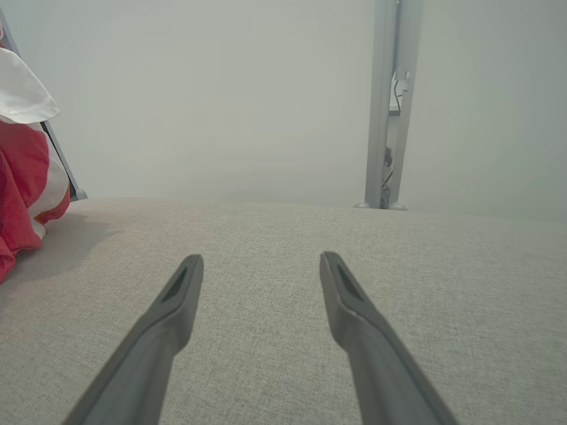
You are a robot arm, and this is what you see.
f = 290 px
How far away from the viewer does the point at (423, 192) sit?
It's 63.4 cm away.
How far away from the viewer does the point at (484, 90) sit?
It's 52.5 cm away.
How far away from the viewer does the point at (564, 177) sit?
It's 54.0 cm away.
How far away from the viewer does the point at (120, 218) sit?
It's 41.7 cm away.
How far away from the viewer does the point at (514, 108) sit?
It's 52.2 cm away.
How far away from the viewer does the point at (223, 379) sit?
It's 17.2 cm away.
